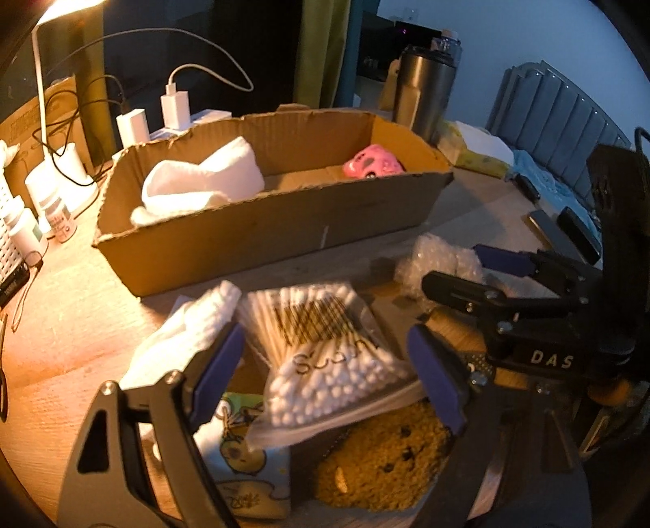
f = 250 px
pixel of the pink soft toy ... x=371, y=162
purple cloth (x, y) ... not in view
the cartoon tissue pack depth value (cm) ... 7.9
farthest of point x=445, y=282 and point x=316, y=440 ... point x=445, y=282
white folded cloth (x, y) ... x=191, y=325
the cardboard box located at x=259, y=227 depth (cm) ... 13.8
